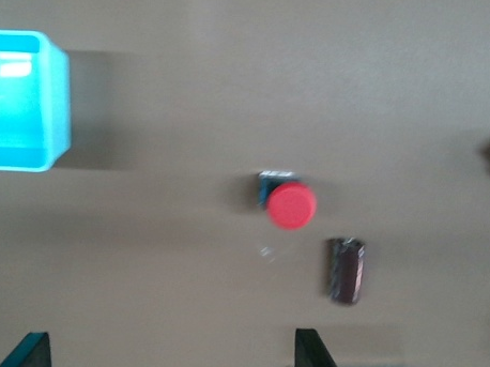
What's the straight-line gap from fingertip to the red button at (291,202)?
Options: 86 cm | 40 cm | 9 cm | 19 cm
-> 19 cm
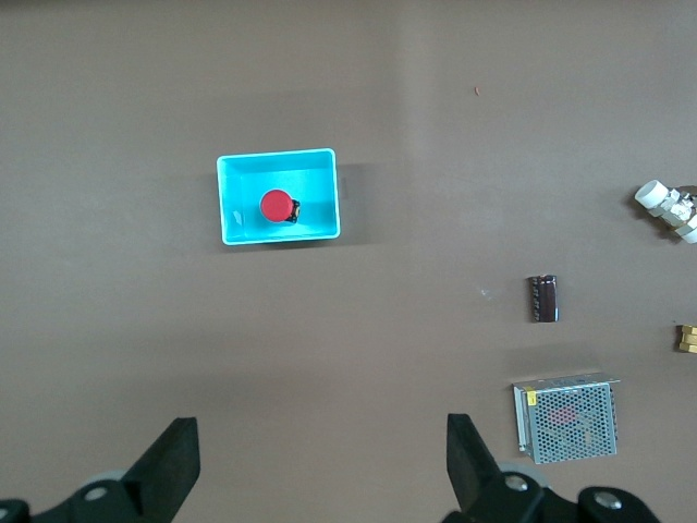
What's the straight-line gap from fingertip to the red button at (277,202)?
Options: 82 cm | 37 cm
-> 37 cm
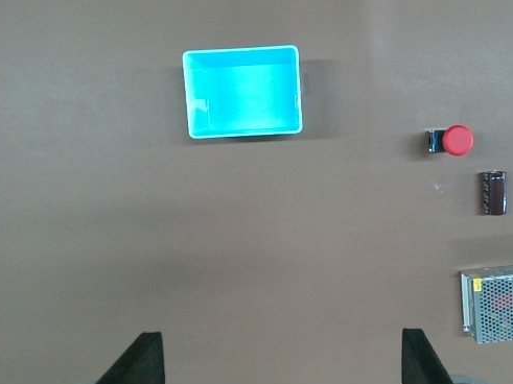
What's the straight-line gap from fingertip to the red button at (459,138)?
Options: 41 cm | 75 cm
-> 41 cm
